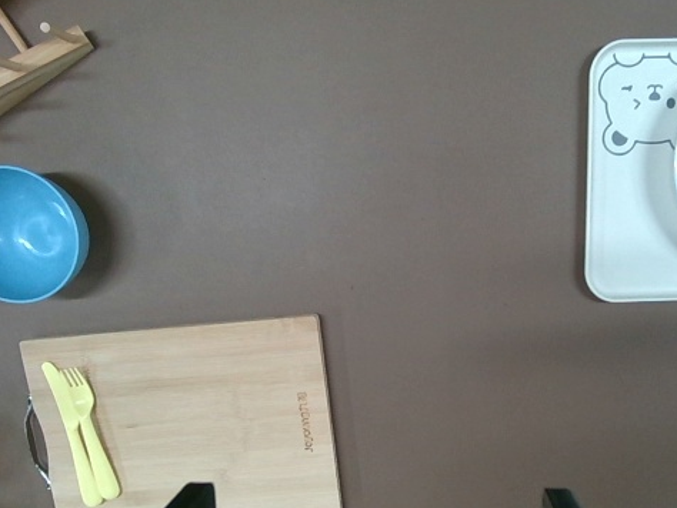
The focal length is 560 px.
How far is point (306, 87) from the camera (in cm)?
56.7
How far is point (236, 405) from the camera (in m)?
0.613
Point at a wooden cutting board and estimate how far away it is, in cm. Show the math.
Position in the image: (220, 404)
Endpoints: (45, 441), (329, 416)
Apparent size = sqrt((329 - 45)^2 + (441 - 416)^2) = 285 px
Physical size: about 32.5 cm
Distance from the camera = focal length * physical size / apparent size = 560 * 32.5 / 285 = 63.9 cm
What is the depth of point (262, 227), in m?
0.592
